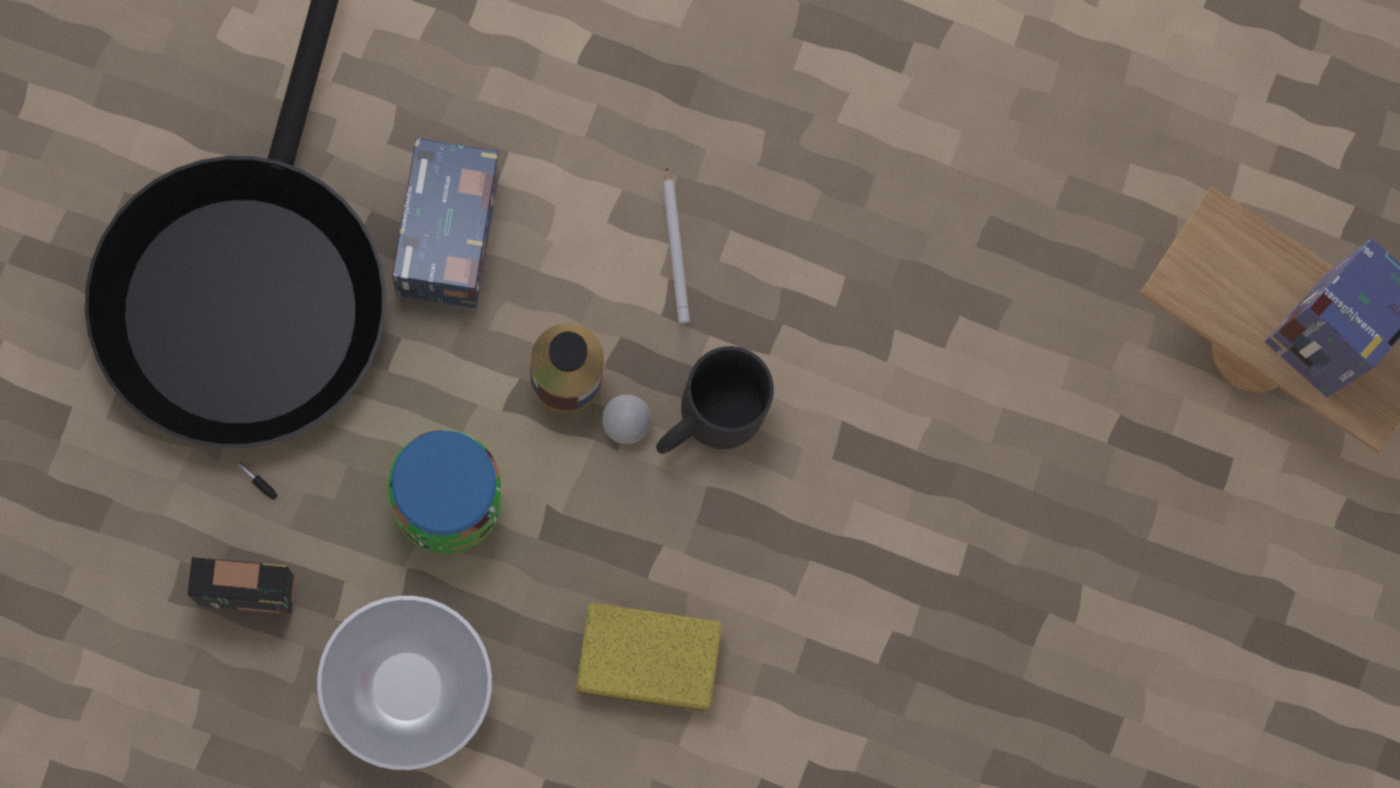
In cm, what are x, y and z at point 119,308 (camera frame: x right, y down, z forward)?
(-47.1, -6.9, 233.1)

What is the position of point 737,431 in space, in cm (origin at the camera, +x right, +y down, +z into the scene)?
(3.0, 3.0, 226.8)

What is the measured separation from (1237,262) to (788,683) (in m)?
0.49

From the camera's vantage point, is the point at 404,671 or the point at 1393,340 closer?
the point at 1393,340

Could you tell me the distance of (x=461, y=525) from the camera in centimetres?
222.1

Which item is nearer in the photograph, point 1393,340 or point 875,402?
point 1393,340

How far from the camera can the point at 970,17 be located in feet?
7.98

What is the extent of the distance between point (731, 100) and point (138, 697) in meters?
0.69

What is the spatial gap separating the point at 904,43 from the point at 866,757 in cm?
59.9

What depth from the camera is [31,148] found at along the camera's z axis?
236.1 centimetres

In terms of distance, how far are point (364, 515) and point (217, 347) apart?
0.599 ft

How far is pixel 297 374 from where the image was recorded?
2337 millimetres

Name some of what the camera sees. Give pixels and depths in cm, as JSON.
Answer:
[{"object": "bottle", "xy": [566, 368], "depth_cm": 223.2}, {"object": "sponge", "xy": [648, 657], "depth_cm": 228.4}]

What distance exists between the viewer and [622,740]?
230.5cm

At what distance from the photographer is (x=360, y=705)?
2.29 metres

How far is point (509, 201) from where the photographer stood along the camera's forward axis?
2378mm

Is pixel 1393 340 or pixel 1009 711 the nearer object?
pixel 1393 340

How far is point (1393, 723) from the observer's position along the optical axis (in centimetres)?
234.6
